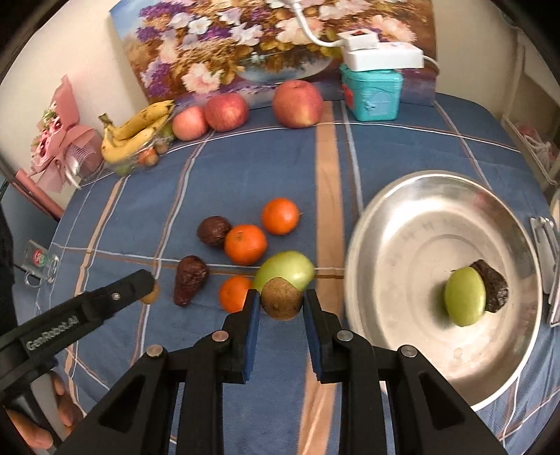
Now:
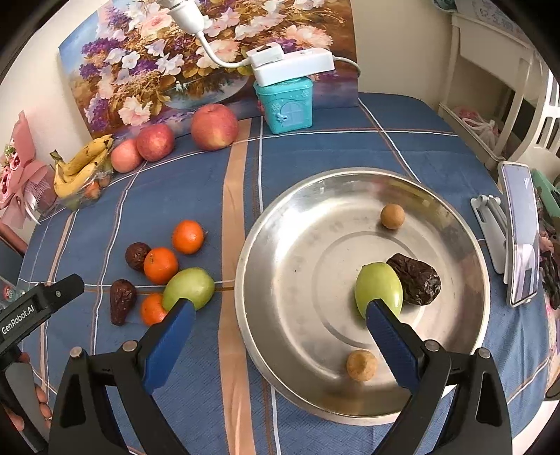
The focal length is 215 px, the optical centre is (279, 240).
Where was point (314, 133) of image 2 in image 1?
[399, 127]
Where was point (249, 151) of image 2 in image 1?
[337, 135]
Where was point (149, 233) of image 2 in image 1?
[223, 207]
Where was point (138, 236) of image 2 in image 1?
[208, 208]
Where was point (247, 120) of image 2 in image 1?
[327, 102]
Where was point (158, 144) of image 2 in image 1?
[232, 114]
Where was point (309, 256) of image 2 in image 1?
[406, 251]
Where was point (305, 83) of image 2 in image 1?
[396, 76]
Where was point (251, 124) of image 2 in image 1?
[332, 106]
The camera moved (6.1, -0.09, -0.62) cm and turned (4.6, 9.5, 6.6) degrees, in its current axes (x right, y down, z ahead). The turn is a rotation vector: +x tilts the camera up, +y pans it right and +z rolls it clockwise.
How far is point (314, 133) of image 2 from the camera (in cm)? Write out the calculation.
Match in image 1: (399, 127)
Lens distortion: too large to triangulate
Estimated depth ≈ 28.9 cm
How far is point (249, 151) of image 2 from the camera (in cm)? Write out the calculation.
Match in image 1: (337, 135)
Lens distortion: too large to triangulate
Estimated depth ≈ 28.2 cm
